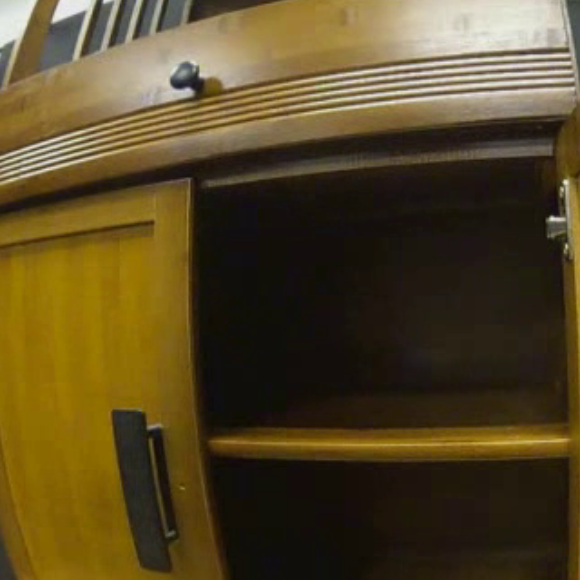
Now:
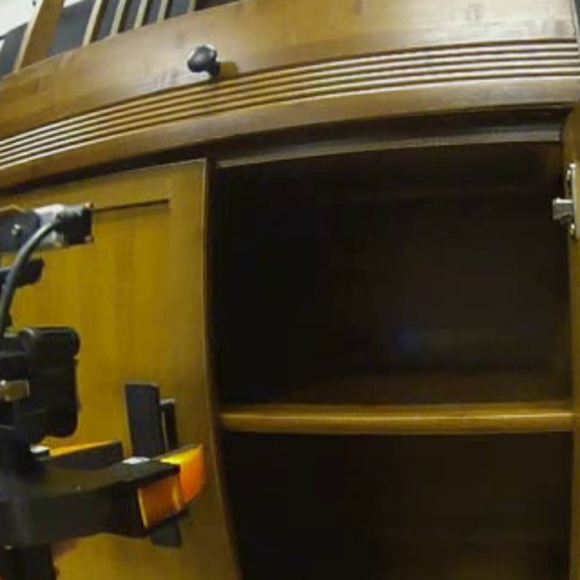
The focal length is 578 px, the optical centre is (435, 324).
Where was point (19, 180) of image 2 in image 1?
[6, 200]
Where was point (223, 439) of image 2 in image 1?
[212, 465]
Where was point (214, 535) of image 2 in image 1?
[205, 560]
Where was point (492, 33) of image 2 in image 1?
[481, 44]
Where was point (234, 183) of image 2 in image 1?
[220, 204]
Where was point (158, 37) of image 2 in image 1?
[144, 52]
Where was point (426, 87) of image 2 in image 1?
[416, 102]
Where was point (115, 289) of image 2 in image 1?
[101, 312]
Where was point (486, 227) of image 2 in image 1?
[484, 241]
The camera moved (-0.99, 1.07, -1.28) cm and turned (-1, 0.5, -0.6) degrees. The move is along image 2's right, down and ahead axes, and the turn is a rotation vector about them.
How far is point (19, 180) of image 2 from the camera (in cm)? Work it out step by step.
Match in image 1: (6, 200)
Lens distortion: too large to triangulate
Estimated depth ≈ 42.2 cm
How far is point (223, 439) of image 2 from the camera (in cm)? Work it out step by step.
Match in image 1: (212, 465)
Lens distortion: too large to triangulate
Estimated depth ≈ 43.3 cm
